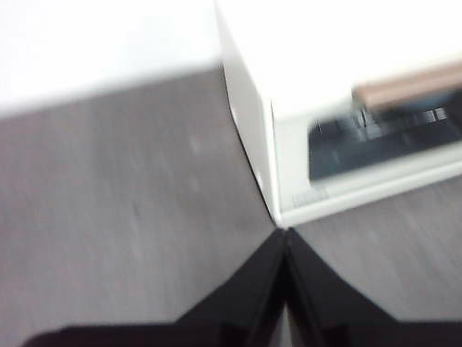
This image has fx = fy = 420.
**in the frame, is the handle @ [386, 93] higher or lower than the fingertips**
The handle @ [386, 93] is higher in the frame.

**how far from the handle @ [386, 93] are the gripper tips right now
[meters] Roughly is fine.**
Around 0.26 meters to the handle @ [386, 93].

